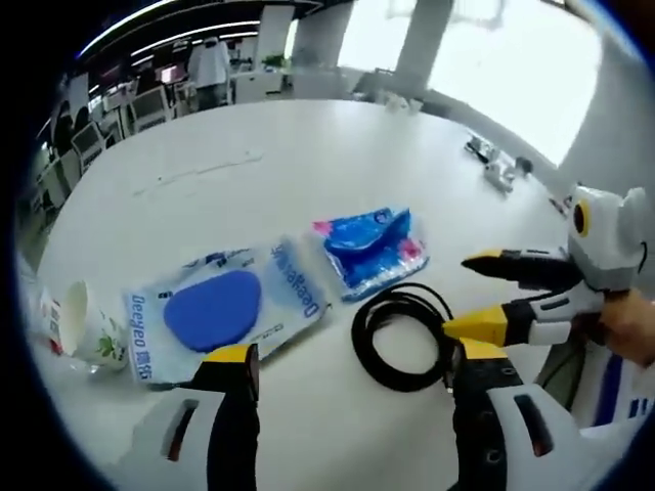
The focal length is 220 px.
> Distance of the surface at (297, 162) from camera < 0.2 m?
Nope.
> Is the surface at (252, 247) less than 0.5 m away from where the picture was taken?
Yep.
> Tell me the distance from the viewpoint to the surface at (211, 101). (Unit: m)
1.615
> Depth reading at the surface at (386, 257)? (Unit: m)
0.260
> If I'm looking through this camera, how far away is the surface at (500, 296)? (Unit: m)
0.264
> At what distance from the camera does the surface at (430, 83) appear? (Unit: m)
1.789
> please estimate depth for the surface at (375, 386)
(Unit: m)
0.168
